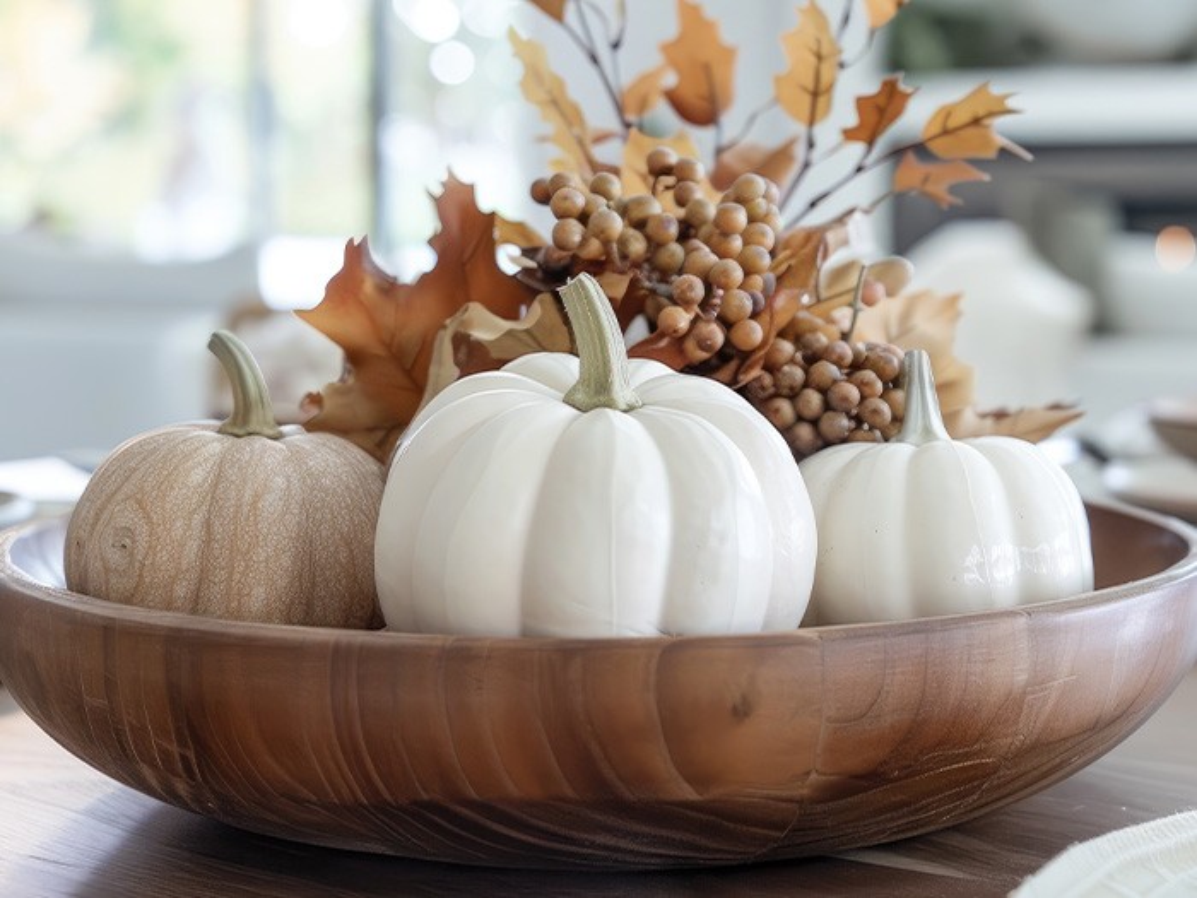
Input: Measure the pumpkin stem seen at 597,349 to the point at 719,255, straight line.
Output: It comes to 93 millimetres.
Input: Give me the depth of the dried oak leaf seen at 404,322.
Output: 878 millimetres or so.
Input: Is the small white pumpkin seen at 594,500 nearer than 350 millimetres to the camera or not? Answer yes or no.
Output: no
Input: Would you say the beige pumpkin seen at 233,517 lies more than 600 millimetres from where the camera is? Answer yes or no.
Output: yes
Input: How far apart, point to point, are the small white pumpkin seen at 594,500 and the berry cluster seen at 676,247?
Output: Looks like 141 millimetres.
Input: In this picture, how far from the camera is the pumpkin stem seen at 597,349?
Output: Its depth is about 753 millimetres.
